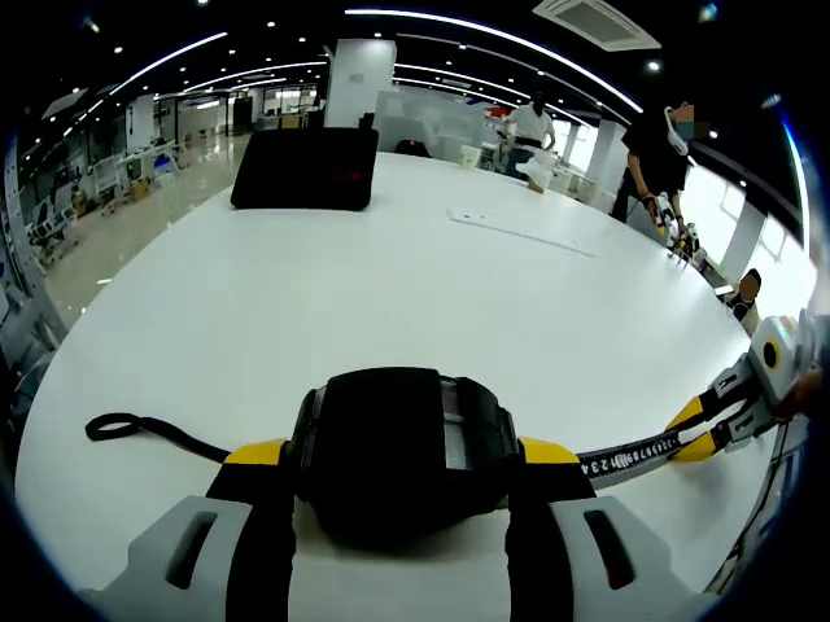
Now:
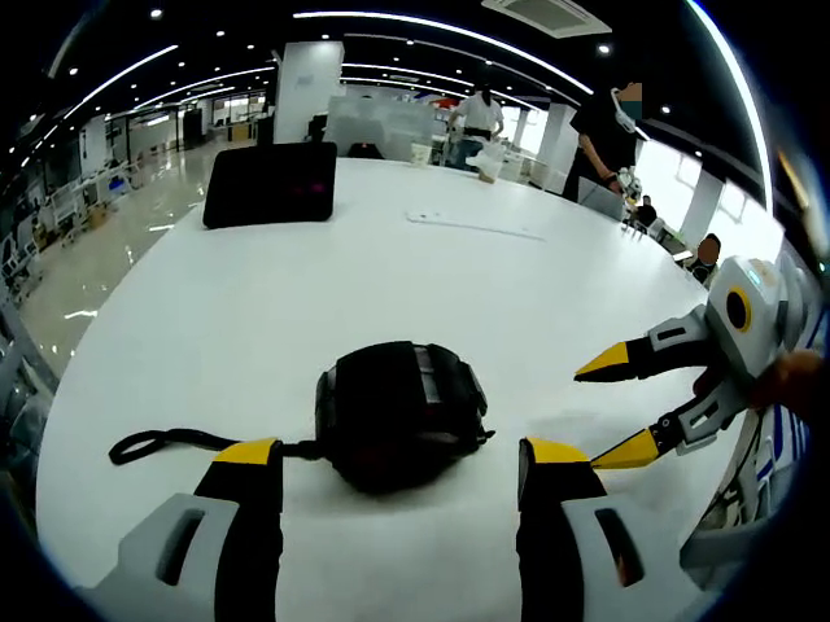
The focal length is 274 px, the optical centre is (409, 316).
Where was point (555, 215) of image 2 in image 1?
[603, 232]
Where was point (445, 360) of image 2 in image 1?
[480, 406]
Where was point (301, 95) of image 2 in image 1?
[353, 91]
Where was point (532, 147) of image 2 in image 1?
[581, 163]
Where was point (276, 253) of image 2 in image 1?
[303, 239]
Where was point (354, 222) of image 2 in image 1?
[392, 215]
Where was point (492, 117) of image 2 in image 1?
[542, 127]
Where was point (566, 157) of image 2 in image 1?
[614, 177]
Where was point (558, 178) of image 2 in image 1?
[606, 197]
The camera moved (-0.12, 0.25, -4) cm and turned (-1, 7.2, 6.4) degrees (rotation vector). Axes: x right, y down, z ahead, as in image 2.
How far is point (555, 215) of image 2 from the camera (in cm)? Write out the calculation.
Match in image 1: (603, 232)
Lens distortion: too large to triangulate
Depth ≈ 76.6 cm
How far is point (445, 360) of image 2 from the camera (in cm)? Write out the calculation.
Match in image 1: (480, 406)
Lens distortion: small
Without the rotation = (480, 406) rotated by (1, -7.2, -6.4) degrees = (453, 392)
Parallax in y = 392 - 360 = 32 px
Pixels from centre = 392 - 316 = 76 px
Depth = (focal length · move down - pixels from centre · move ahead) / parallax = (274 · 0.25 - 76 · (-4)) / 32 = (68.5 - (-304)) / 32 = 372.5 / 32 = 11.6 cm
